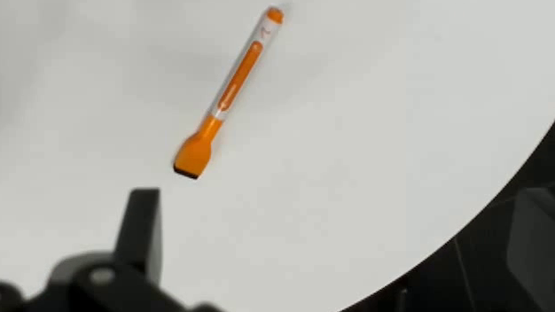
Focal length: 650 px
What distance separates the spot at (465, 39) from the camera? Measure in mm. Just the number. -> 412
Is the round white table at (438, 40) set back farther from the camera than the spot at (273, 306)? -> nope
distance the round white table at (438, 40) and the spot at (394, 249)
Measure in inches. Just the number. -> 6.8
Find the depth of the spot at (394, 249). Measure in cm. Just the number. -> 50.5
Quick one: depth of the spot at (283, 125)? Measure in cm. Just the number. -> 42.3
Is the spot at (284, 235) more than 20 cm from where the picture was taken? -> yep
